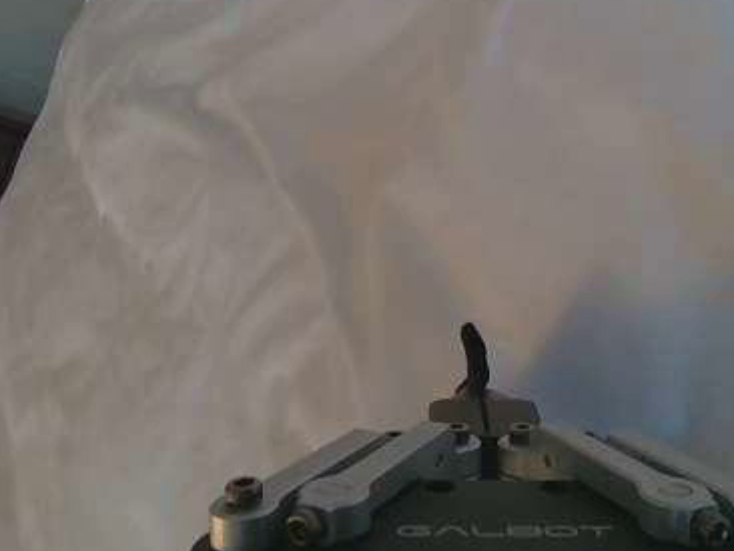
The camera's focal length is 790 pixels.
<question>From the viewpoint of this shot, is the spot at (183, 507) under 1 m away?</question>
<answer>Yes</answer>
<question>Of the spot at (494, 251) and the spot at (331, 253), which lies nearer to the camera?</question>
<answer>The spot at (494, 251)</answer>
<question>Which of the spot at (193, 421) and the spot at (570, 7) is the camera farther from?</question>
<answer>The spot at (193, 421)</answer>
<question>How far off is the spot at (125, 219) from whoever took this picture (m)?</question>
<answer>0.662 m</answer>
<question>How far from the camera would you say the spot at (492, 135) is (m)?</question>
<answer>0.284 m</answer>
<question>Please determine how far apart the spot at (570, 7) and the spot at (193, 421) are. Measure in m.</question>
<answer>0.323 m</answer>
